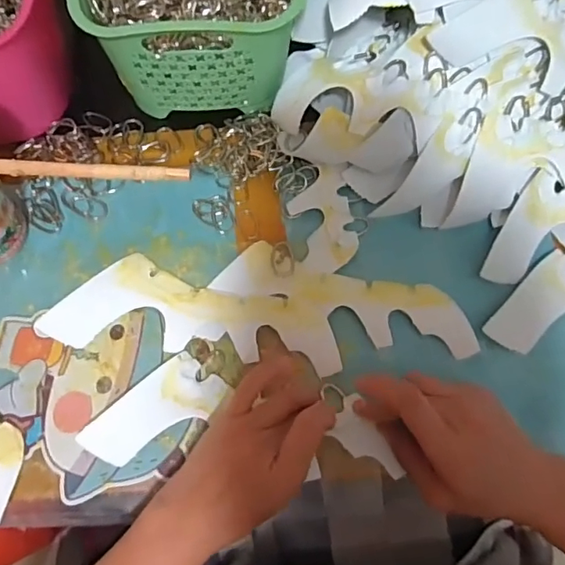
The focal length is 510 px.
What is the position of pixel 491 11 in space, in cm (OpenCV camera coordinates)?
(16.1, -21.1, 39.5)

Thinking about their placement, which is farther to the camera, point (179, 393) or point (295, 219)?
point (295, 219)

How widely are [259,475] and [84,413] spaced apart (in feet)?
0.536

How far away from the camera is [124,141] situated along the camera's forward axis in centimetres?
48.3

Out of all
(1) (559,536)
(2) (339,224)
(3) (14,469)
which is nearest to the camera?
(1) (559,536)

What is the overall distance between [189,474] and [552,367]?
290mm

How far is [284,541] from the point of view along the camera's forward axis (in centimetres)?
56.9

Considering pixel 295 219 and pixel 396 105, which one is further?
pixel 295 219

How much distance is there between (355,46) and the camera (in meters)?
0.488

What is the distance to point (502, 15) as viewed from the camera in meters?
0.395

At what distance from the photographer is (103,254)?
0.442 metres

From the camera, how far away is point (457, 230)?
17.73 inches

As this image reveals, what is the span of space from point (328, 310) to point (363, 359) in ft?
0.156

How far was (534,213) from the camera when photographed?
1.418 feet

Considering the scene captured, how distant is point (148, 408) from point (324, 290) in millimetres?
167

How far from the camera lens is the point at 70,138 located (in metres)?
0.472

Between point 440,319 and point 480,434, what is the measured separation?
0.369ft

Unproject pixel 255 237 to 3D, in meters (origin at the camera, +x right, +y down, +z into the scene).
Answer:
(-0.025, -0.041, 0.450)

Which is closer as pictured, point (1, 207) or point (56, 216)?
point (1, 207)

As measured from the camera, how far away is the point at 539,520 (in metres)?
0.336

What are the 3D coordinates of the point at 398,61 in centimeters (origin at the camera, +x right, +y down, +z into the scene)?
(9.4, -18.4, 42.2)

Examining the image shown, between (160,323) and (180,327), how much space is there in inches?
0.67

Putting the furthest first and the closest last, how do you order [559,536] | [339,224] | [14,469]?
[339,224] → [14,469] → [559,536]
